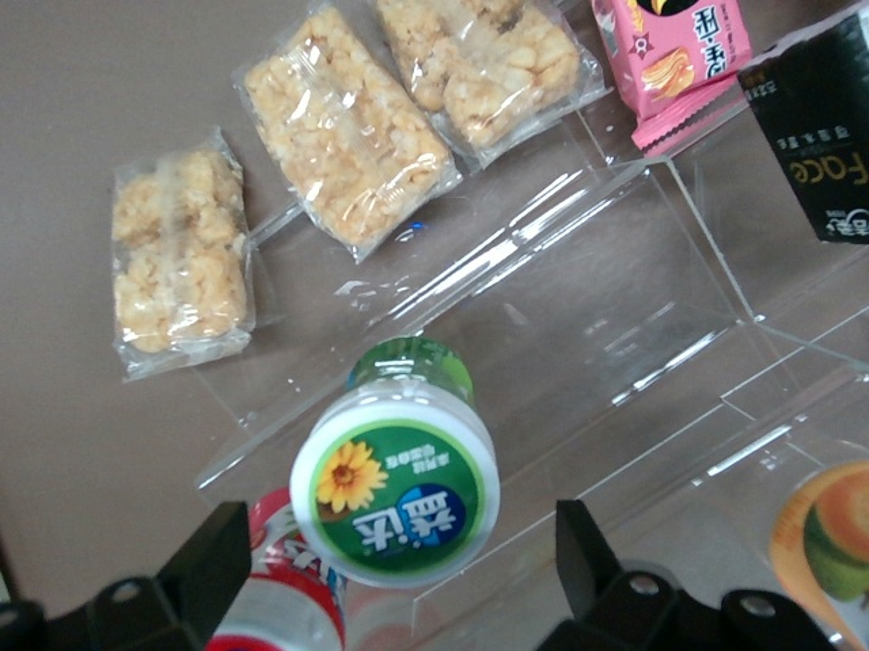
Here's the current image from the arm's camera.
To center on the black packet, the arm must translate right.
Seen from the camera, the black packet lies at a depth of 16.0 cm.
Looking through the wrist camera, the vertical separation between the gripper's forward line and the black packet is 12.6 cm up.
